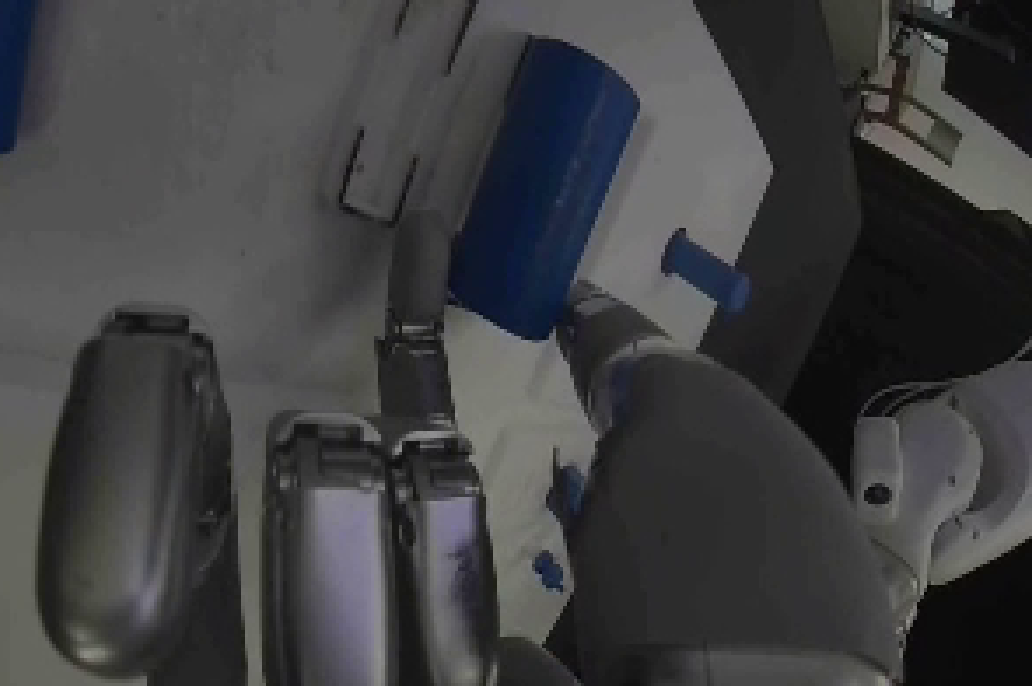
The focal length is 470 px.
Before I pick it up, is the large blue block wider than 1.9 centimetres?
yes
